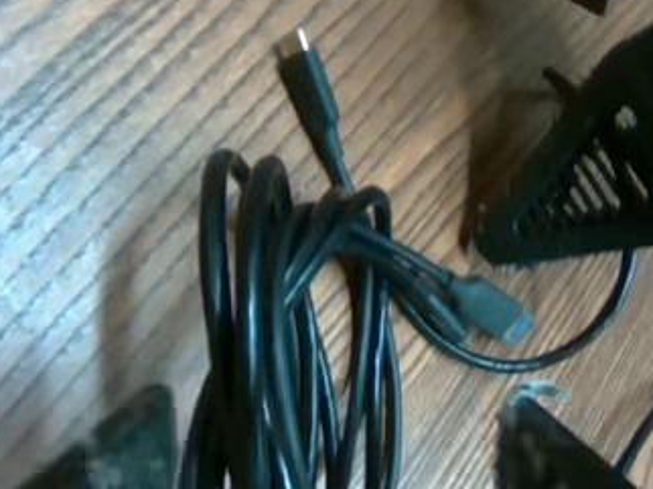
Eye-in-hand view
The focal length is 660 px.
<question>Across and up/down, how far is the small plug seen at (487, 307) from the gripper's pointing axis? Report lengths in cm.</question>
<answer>Move the gripper 4.9 centimeters right and 6.3 centimeters down.</answer>
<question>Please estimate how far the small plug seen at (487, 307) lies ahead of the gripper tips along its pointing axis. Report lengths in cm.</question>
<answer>11.4 centimeters along the approach axis.</answer>
